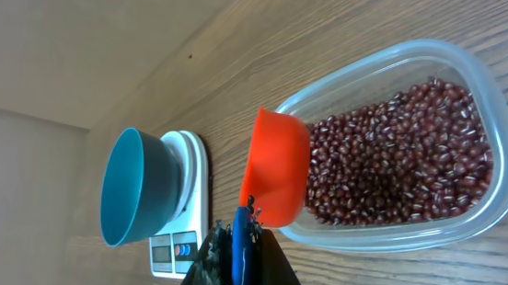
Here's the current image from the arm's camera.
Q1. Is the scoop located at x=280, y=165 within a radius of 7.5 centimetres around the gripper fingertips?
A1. yes

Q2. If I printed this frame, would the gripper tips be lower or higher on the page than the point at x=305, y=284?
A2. higher

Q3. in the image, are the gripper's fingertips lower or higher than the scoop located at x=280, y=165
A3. lower

